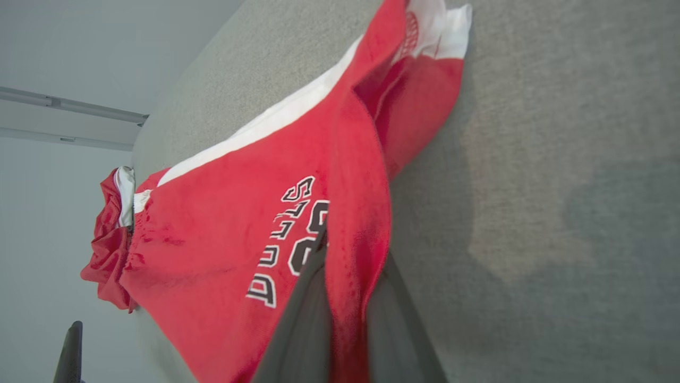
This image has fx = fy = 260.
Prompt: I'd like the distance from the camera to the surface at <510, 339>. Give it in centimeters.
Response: Close to 9.5 cm.

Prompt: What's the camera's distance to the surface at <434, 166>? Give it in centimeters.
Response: Close to 11.4 cm.

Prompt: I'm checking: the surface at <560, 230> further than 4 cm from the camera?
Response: yep

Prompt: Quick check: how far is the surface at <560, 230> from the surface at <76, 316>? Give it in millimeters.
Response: About 1075 mm.

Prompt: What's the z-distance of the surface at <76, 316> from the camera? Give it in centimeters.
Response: That's 69.9 cm.

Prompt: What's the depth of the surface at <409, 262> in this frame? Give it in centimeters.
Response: 12.0 cm or so.

